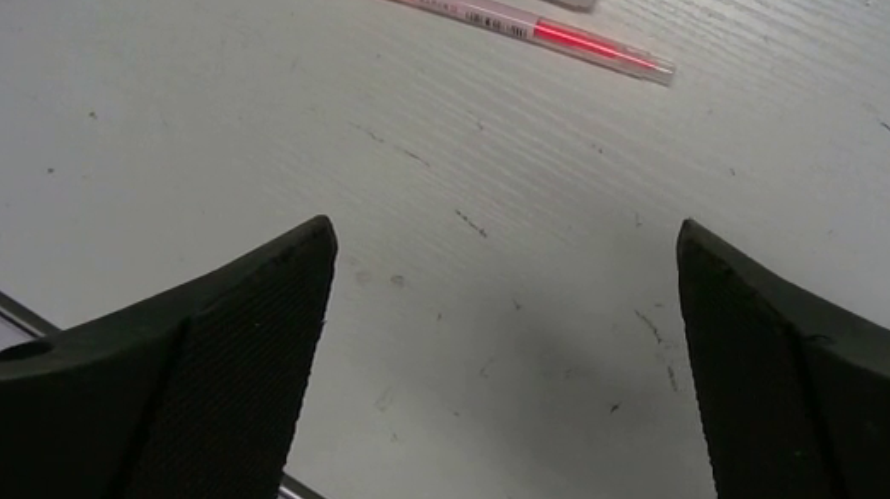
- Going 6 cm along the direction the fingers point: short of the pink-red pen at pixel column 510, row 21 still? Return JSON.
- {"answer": true}
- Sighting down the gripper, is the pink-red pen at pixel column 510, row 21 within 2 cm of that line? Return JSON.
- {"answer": false}
